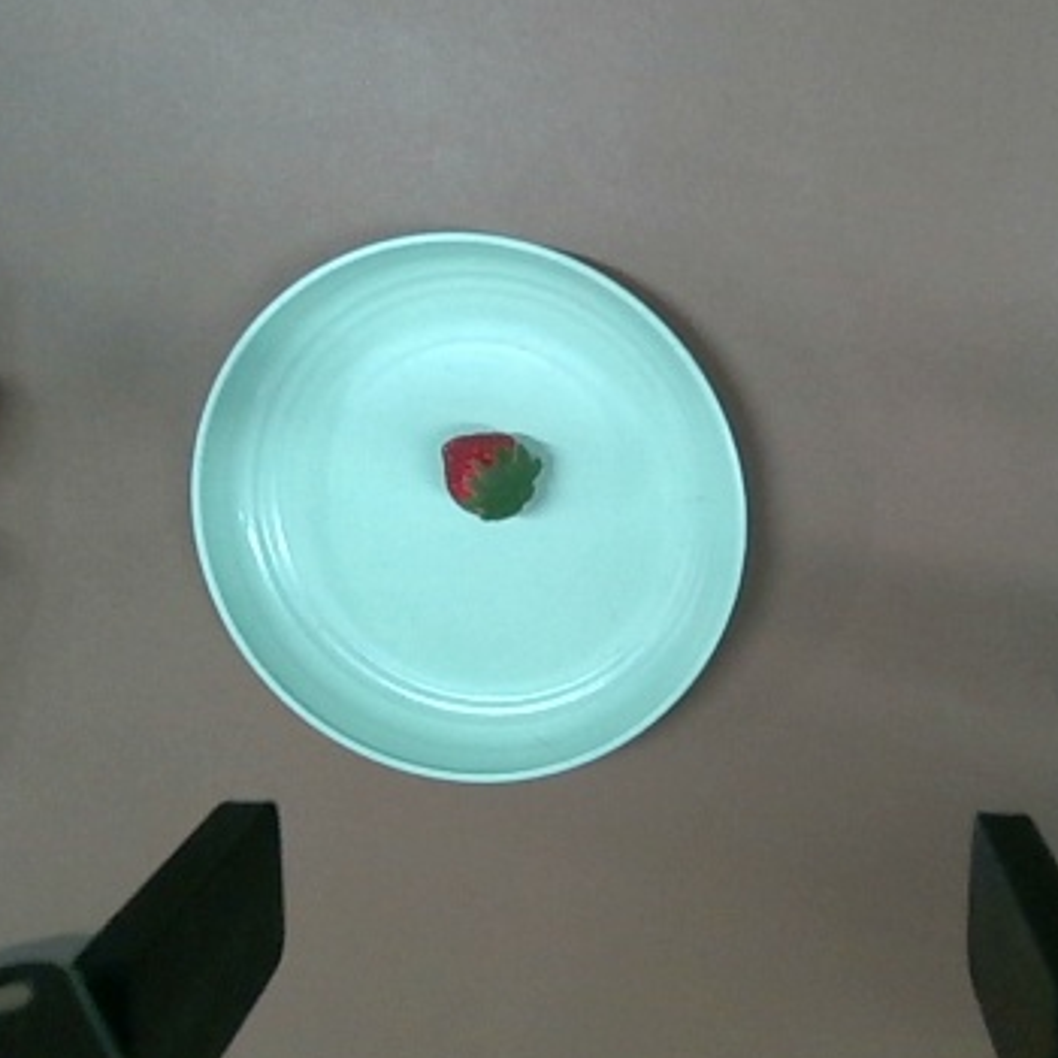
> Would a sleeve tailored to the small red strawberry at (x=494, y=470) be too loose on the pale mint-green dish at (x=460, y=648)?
no
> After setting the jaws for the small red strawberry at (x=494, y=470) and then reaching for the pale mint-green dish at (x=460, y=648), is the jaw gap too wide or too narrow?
too narrow
